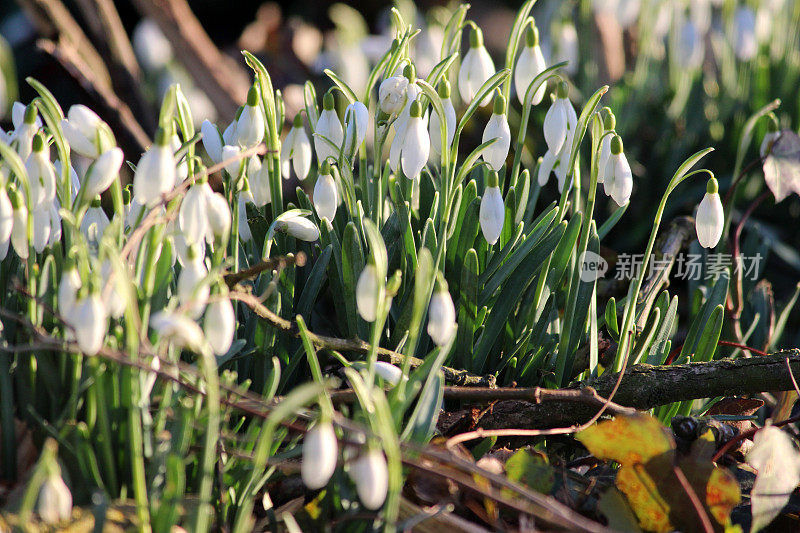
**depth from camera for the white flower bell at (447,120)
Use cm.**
41.3 cm

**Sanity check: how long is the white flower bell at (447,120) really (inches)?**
1.0 in

